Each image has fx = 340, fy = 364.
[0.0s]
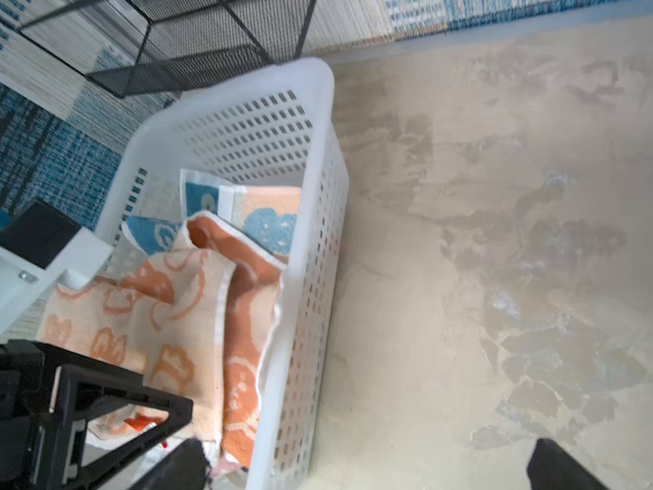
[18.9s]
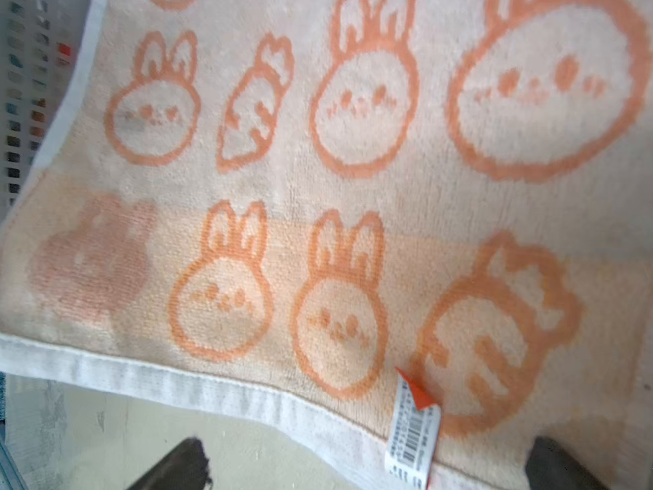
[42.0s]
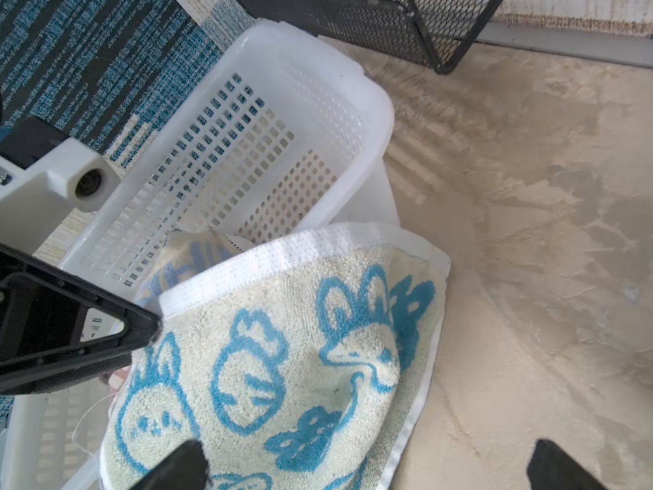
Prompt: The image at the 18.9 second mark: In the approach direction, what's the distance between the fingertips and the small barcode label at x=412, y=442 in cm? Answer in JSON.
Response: {"estimate_cm": 1.8}

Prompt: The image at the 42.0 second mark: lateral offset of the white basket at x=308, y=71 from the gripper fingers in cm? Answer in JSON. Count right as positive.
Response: {"right_cm": -4.0}

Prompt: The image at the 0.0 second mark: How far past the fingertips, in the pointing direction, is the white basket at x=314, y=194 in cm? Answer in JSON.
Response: {"estimate_cm": 16.8}

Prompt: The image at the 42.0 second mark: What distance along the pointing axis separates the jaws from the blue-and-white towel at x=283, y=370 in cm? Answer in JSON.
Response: {"estimate_cm": 6.6}

